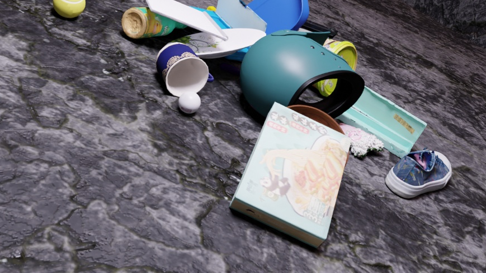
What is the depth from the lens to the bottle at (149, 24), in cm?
118.7
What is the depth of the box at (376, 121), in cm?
116.9
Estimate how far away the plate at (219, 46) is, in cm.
115.0
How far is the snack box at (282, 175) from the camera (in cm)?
79.5
